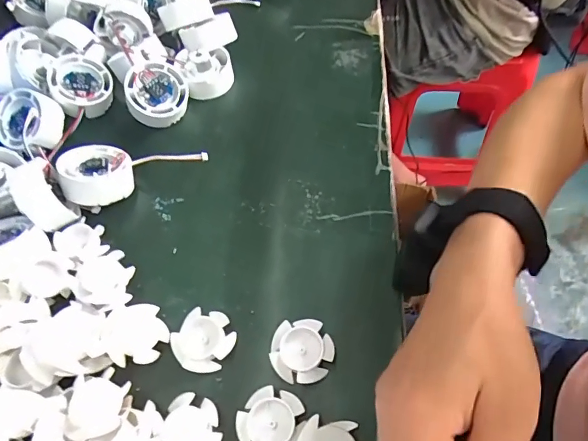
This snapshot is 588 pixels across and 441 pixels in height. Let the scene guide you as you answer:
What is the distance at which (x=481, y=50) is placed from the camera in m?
0.742

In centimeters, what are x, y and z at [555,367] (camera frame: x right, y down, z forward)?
(25.7, 14.5, 40.5)

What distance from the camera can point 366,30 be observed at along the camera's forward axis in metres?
0.441

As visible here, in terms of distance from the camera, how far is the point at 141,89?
376mm

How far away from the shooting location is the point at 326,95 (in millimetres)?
405

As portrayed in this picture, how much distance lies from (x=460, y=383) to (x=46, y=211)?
30.4 centimetres

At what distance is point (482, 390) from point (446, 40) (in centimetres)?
70.9

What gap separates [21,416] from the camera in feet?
0.802

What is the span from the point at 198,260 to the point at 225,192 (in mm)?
63

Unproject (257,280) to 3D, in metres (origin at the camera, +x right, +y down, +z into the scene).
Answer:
(-0.027, 0.045, 0.312)

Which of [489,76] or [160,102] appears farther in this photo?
[489,76]

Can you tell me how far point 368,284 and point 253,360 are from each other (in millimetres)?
97

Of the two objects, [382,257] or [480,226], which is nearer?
[480,226]

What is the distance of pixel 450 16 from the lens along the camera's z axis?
72.1cm

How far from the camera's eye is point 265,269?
1.035 feet

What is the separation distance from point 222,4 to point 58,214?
0.277 m

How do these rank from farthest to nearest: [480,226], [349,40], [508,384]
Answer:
[349,40], [480,226], [508,384]

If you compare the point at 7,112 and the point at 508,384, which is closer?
the point at 508,384

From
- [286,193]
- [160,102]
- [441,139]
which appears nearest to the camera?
[286,193]

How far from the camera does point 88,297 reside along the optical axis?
292 mm

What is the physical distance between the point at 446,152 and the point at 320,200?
128.8cm

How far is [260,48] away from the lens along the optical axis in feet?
1.426

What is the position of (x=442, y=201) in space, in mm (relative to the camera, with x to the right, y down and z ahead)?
(420, -55, 1175)
